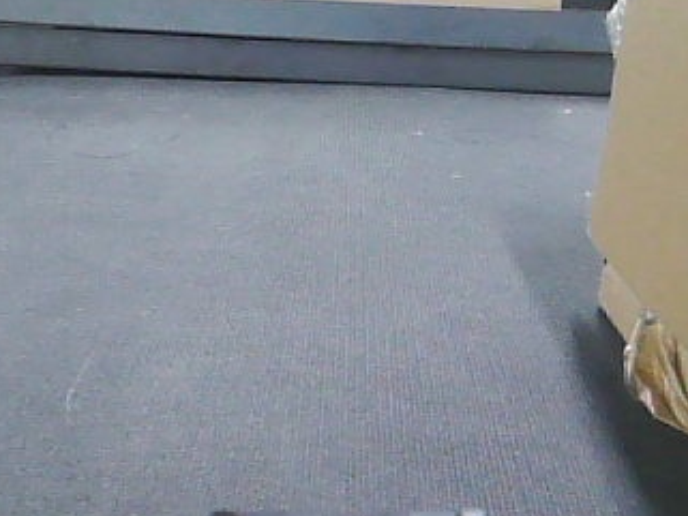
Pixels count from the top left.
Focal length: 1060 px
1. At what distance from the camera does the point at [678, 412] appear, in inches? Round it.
17 in
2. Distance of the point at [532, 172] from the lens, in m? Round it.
0.78 m
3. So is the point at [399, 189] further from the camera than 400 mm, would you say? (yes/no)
yes
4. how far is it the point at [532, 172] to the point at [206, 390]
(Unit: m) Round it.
0.39 m
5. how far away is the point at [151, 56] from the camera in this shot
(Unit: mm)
969 mm
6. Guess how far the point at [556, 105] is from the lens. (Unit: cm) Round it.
94 cm
